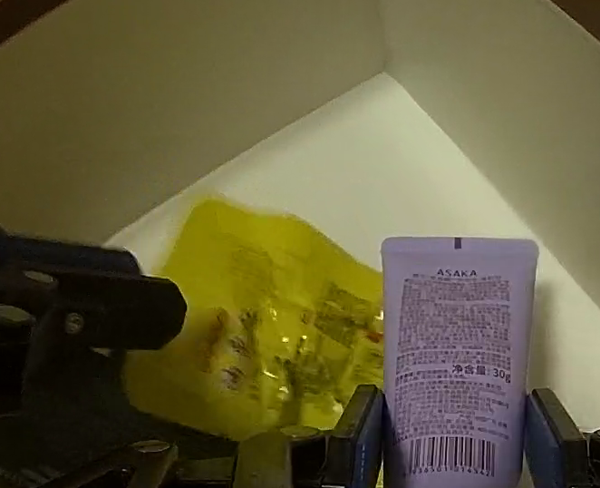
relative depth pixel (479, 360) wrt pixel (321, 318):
-0.072 m
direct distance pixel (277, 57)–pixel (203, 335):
0.104 m
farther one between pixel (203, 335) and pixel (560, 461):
pixel (203, 335)
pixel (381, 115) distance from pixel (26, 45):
0.140 m
